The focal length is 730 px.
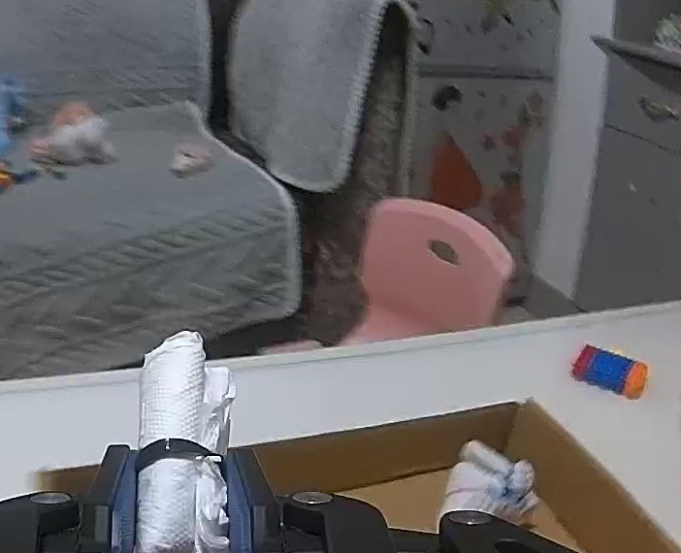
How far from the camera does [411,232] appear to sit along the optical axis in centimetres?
100.9

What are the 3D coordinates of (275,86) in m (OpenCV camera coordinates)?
(-0.108, -0.338, 1.272)

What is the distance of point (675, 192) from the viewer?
1.31 m

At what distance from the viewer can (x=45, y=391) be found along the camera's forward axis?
52.1cm

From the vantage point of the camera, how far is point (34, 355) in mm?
1124

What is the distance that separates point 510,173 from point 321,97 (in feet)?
2.02

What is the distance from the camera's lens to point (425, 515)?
435 mm

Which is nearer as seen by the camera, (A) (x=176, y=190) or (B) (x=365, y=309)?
(B) (x=365, y=309)

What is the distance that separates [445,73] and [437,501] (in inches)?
46.07

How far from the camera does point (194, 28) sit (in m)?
1.56

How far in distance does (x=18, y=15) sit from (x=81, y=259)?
2.276 feet

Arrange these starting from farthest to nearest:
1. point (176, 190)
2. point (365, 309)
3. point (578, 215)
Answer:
point (578, 215) > point (176, 190) > point (365, 309)

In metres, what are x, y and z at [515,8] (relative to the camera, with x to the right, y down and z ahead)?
(0.396, -0.568, 1.469)

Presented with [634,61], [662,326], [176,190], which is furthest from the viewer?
[634,61]

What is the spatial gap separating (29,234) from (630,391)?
89.2 centimetres

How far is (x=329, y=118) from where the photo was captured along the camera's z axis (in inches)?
46.47

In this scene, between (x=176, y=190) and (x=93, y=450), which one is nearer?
(x=93, y=450)

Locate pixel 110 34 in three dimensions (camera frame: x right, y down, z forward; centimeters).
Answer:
(-48.9, -54.0, 148.7)

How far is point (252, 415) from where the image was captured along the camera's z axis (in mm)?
525

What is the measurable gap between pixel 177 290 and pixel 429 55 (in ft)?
2.30

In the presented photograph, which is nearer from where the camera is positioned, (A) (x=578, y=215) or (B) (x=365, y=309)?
(B) (x=365, y=309)

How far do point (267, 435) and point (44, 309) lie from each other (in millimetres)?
734

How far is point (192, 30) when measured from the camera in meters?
1.55
